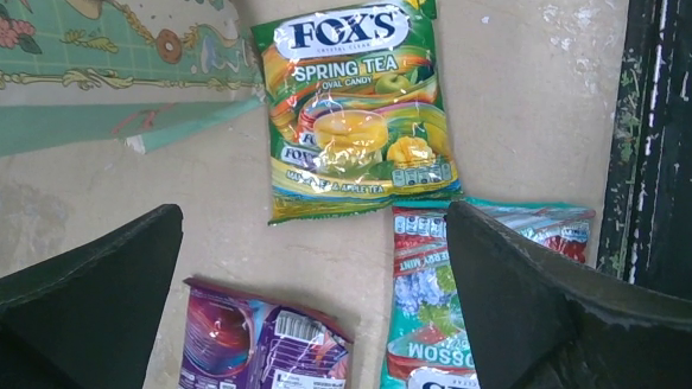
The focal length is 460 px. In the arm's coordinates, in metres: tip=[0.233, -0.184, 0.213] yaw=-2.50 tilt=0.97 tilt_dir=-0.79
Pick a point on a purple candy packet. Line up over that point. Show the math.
Purple candy packet: at (259, 358)
Going straight down, the gripper lands at: (374, 202)
Error right in the picture ≈ -0.082 m
Error up in the picture ≈ -0.108 m
Picture right, in the arm's axes = (cos(yaw), sin(yaw)) = (cos(-2.50), sin(-2.50)) = (-0.801, -0.598)
Picture up, in the arm's axes = (-sin(yaw), cos(yaw)) = (0.598, -0.801)
Move = error right · picture right + error up · picture up = -0.082 · (-0.801, -0.598) + (-0.108) · (0.598, -0.801) = (0.001, 0.136) m
Goal = tip + move = (0.233, -0.184) + (0.001, 0.136) = (0.234, -0.048) m
Distance to move = √(0.001² + 0.136²) = 0.136 m
Lined up already (within 0.02 m)? 0.136 ≥ 0.02, so no
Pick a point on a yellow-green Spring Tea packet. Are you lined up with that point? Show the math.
Yellow-green Spring Tea packet: at (360, 138)
Going straight down, the gripper lands at: (374, 202)
Error right in the picture ≈ -0.009 m
Error up in the picture ≈ 0.044 m
Picture right, in the arm's axes = (cos(yaw), sin(yaw)) = (cos(-2.50), sin(-2.50)) = (-0.801, -0.598)
Picture up, in the arm's axes = (-sin(yaw), cos(yaw)) = (0.598, -0.801)
Move = error right · picture right + error up · picture up = -0.009 · (-0.801, -0.598) + 0.044 · (0.598, -0.801) = (0.034, -0.030) m
Goal = tip + move = (0.233, -0.184) + (0.034, -0.030) = (0.267, -0.214) m
Distance to move = √(0.034² + (-0.030)²) = 0.045 m
Lined up (within 0.02 m)? 0.045 ≥ 0.02, so no
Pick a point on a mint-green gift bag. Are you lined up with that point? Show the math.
Mint-green gift bag: at (99, 29)
Going straight down, the gripper lands at: (374, 202)
Error right in the picture ≈ -0.110 m
Error up in the picture ≈ 0.082 m
Picture right, in the arm's axes = (cos(yaw), sin(yaw)) = (cos(-2.50), sin(-2.50)) = (-0.801, -0.598)
Picture up, in the arm's axes = (-sin(yaw), cos(yaw)) = (0.598, -0.801)
Move = error right · picture right + error up · picture up = -0.110 · (-0.801, -0.598) + 0.082 · (0.598, -0.801) = (0.137, 0.000) m
Goal = tip + move = (0.233, -0.184) + (0.137, 0.000) = (0.370, -0.184) m
Distance to move = √(0.137² + 0.000²) = 0.137 m
Lined up (within 0.02 m)? 0.137 ≥ 0.02, so no
